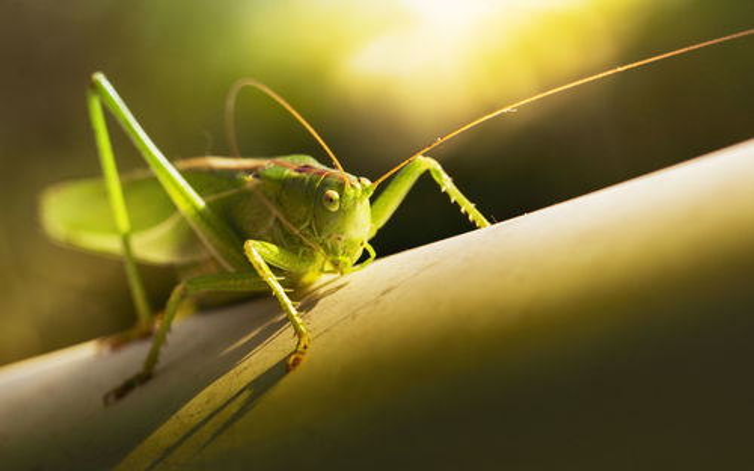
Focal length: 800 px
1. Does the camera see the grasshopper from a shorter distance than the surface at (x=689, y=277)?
no
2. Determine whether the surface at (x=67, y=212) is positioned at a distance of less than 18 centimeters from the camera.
yes
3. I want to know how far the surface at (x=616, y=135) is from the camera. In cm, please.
Somewhere near 8.4 centimeters.
